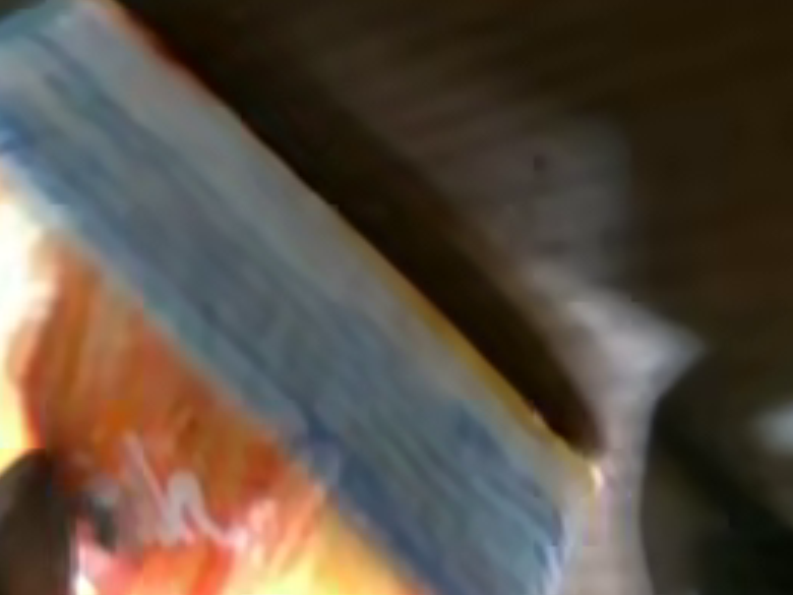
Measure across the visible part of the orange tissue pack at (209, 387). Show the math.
Actual span ≈ 3.8 cm
Edges: (76, 528), (355, 233)
Span in the image = √((355 - 76)² + (528 - 233)²) = 406 px
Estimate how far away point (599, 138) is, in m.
0.08
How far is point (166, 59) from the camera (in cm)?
9.6
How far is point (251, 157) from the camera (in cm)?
9.4
